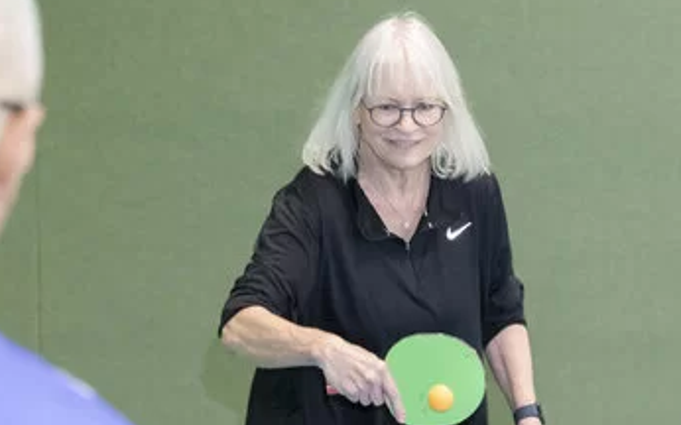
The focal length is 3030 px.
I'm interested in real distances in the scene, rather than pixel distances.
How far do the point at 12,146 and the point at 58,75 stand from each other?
7.56 meters

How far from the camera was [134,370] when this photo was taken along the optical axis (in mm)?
9391

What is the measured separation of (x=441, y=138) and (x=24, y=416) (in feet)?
14.4

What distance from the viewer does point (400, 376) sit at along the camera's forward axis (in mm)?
5604

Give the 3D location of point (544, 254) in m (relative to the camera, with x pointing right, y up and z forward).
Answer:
(0.61, -0.13, 9.10)

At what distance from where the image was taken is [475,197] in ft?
19.7

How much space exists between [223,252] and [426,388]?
3.69 metres

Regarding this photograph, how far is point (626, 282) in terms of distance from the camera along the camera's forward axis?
29.7ft

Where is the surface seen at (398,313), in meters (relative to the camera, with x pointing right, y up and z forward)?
(0.11, -0.20, 5.85)

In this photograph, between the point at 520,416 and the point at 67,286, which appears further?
the point at 67,286

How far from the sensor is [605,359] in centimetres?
910

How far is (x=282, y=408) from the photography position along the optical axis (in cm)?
582

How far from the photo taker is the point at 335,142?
5984 millimetres

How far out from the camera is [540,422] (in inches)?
235

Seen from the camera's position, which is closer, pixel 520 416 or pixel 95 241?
pixel 520 416

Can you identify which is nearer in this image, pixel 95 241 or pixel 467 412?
pixel 467 412

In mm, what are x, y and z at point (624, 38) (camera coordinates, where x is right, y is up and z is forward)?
(839, 514, 8946)

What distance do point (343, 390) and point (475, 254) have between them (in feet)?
2.58

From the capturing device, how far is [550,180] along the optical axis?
906 centimetres

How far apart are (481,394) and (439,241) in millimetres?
391

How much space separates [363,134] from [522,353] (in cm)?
56
